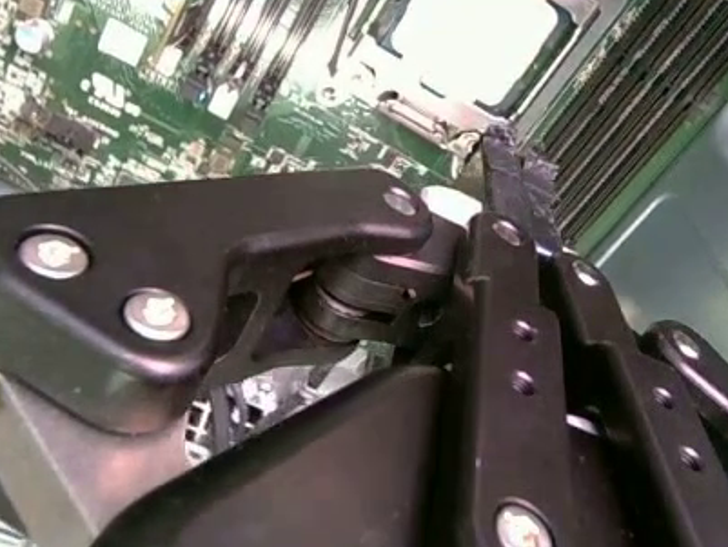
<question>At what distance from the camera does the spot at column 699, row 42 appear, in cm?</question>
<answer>22.3 centimetres</answer>
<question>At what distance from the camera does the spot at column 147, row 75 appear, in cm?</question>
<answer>25.1 centimetres</answer>
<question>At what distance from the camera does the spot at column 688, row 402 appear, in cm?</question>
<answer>9.3 centimetres</answer>
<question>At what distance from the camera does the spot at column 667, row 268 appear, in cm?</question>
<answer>23.5 centimetres</answer>
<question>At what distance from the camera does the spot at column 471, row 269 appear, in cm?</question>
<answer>10.3 centimetres</answer>
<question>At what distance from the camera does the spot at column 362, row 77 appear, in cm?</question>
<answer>23.8 centimetres</answer>
